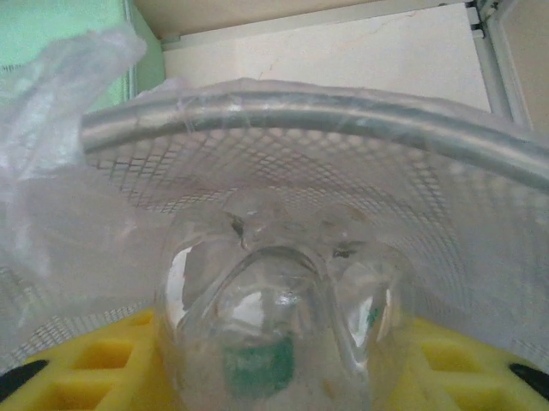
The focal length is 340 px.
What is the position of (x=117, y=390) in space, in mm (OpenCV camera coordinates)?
(-27, 32, 57)

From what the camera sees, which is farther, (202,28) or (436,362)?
(202,28)

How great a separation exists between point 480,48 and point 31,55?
1.548ft

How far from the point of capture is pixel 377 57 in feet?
1.215

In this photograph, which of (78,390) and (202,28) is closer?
(78,390)

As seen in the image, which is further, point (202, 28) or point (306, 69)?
point (202, 28)

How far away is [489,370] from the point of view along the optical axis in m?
0.061

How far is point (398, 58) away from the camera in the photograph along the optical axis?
0.368 meters

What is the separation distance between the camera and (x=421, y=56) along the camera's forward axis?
366 mm

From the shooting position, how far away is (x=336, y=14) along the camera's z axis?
0.394 meters

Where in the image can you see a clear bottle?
(279,308)

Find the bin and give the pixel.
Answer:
[326, 116]

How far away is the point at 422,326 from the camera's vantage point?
7.9 cm

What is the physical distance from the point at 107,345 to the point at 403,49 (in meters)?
0.403

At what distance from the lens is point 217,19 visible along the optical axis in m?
0.405

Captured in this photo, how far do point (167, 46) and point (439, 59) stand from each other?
1.021 ft

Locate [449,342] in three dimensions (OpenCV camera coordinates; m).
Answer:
(0.038, 0.029, 0.071)

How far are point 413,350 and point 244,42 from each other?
39.5 cm

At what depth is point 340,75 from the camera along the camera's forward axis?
370 mm
